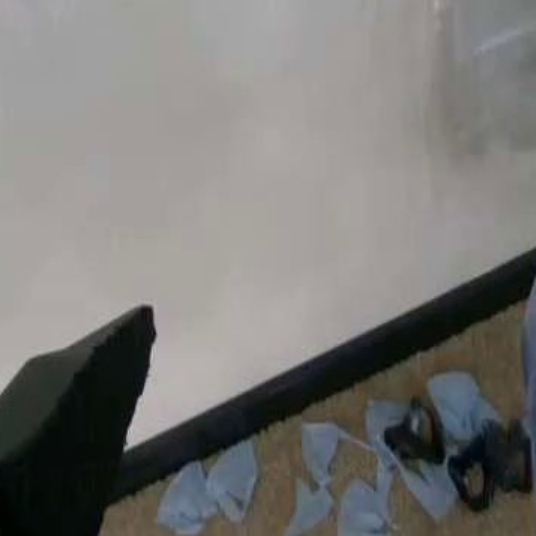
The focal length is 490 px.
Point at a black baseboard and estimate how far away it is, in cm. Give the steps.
Pixel: (283, 397)
Endpoints: (319, 356), (337, 391)
Apparent span = √((337 - 319)² + (391 - 356)²) = 39 px
Physical span ≈ 3.9 cm
Depth = focal length × physical span / apparent span = 490 × 3.9 / 39 = 49.0 cm
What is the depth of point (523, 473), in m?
0.44
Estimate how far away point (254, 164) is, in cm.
32.5
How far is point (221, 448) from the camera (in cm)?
48.9
